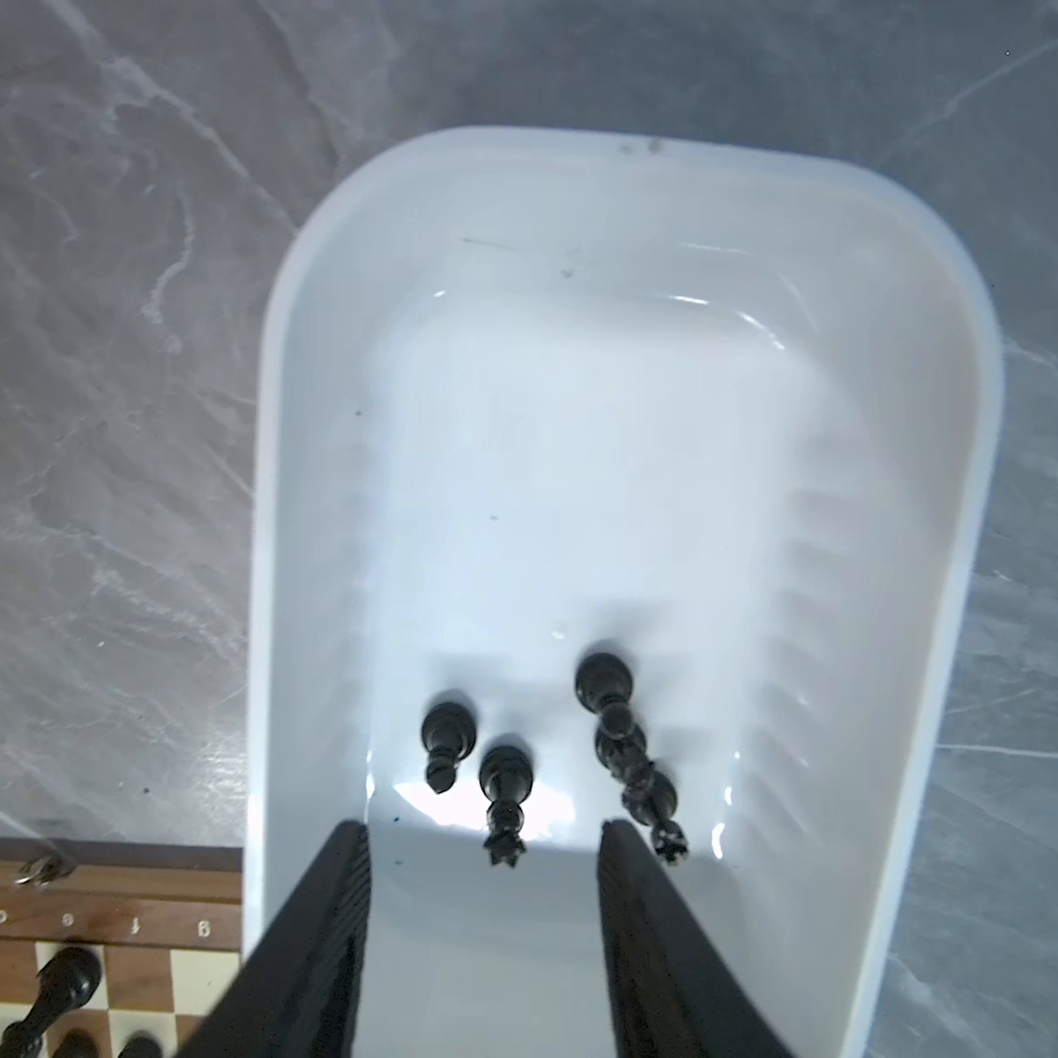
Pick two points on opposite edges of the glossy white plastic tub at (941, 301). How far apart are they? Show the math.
Actual size ~ 16.4 cm
Edge pixels: (251, 578), (952, 658)
Size in pixels = sqrt((952 - 251)**2 + (658 - 578)**2) = 706 px
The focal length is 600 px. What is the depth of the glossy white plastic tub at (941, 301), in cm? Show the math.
Distance = focal length * actual size / size in pixels = 600 * 16.4 / 706 = 13.9 cm
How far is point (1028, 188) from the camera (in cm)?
18.1
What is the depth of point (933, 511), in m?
0.14
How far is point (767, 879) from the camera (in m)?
0.20
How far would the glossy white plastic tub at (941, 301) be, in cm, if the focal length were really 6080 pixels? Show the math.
Distance = focal length * actual size / size in pixels = 6080 * 16.4 / 706 = 141.2 cm
